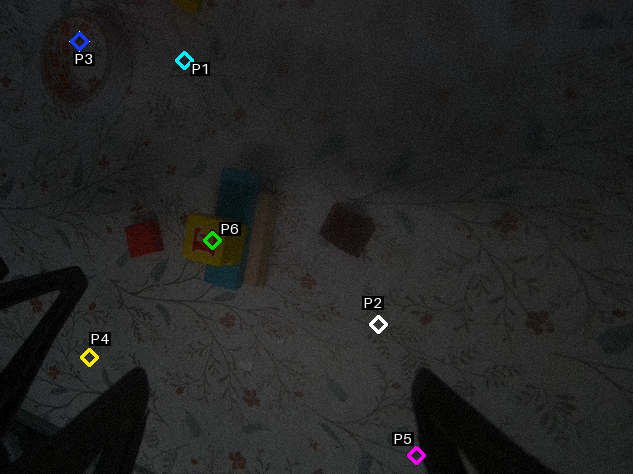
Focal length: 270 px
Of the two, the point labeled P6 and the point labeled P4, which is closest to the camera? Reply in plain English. Looks like the point labeled P6.
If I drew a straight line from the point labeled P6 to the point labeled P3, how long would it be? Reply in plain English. Straight line: 11.4 inches.
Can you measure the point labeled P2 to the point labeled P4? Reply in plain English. Straight line: 12.5 inches.
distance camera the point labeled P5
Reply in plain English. Depth: 9.7 inches.
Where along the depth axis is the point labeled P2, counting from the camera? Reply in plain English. About 9.6 inches.
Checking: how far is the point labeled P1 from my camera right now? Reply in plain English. The point labeled P1 sits about 9.7 inches away.
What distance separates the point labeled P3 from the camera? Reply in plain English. Around 9.9 inches.
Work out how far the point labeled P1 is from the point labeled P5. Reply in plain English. Just about 15.8 inches.
